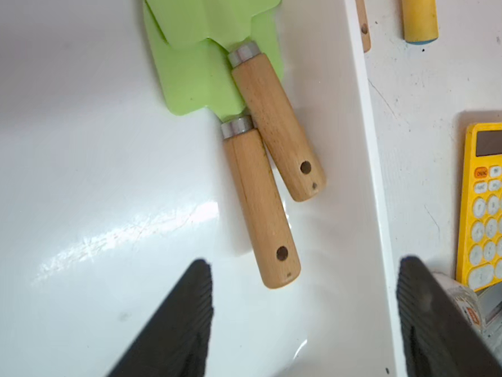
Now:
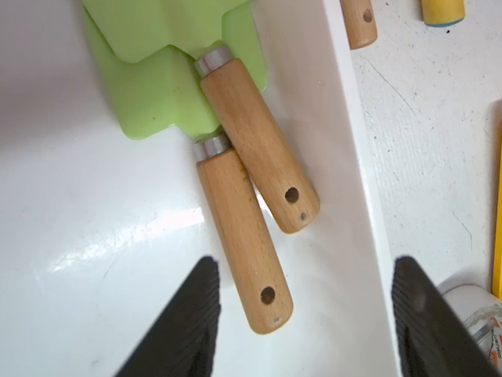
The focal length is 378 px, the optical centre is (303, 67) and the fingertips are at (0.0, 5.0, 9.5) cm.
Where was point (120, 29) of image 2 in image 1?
[171, 20]
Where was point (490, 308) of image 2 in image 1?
[455, 289]
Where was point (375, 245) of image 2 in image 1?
[377, 217]
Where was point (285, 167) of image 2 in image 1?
[301, 144]
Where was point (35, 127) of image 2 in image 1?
[95, 97]
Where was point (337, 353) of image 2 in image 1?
[332, 320]
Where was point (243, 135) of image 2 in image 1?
[268, 115]
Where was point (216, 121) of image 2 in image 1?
[242, 104]
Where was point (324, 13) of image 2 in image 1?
[344, 18]
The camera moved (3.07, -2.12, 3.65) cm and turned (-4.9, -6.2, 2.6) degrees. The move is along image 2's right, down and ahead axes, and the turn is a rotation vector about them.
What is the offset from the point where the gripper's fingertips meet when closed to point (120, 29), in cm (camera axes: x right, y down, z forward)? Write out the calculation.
In image 1: (171, 20)
Lens distortion: small
Without the rotation = (171, 20) rotated by (4.9, 6.2, -2.6) degrees = (211, -6)
Shift in x = 211 - 120 = 91 px
Pixels from centre = 211 - 303 = -92 px
Depth = (focal length · move right - pixels from centre · move ahead) / shift = (378 · 3.07 - (-92) · 3.65) / 91 = (1160.46 - (-335.8)) / 91 = 1496.26 / 91 = 16.4 cm
Right of the camera = (x - centre x) · depth / focal length = (120 - 303) · 16.4 / 378 = -7.9 cm
Down from the camera = (y - centre y) · depth / focal length = (29 - 67) · 16.4 / 378 = -1.6 cm
Offset = (right, down, depth) - fingertips = (-7.9, -1.6, 16.4) - (0.0, 5.0, 9.5) = (-7.9, -6.6, 6.9) cm
Would the fingertips close on that exact spot? no
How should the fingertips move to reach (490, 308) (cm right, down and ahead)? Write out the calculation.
In image 1: (455, 289)
Lens distortion: small
Without the rotation = (455, 289) rotated by (4.9, 6.2, -2.6) degrees = (506, 250)
Shift in y = 250 - 308 = -58 px
Pixels from centre = 250 - 67 = 183 px
Depth = (focal length · move down - pixels from centre · move ahead) / shift = (378 · (-2.12) - 183 · 3.65) / (-58) = (-801.36 - 667.95) / (-58) = -1469.31 / (-58) = 25.3 cm
Right of the camera ≈ 12.5 cm
Down from the camera ≈ 15.1 cm
Offset = (right, down, depth) - fingertips = (12.5, 15.1, 25.3) - (0.0, 5.0, 9.5) = (12.5, 10.1, 15.8) cm
Would the fingertips close on that exact spot? no
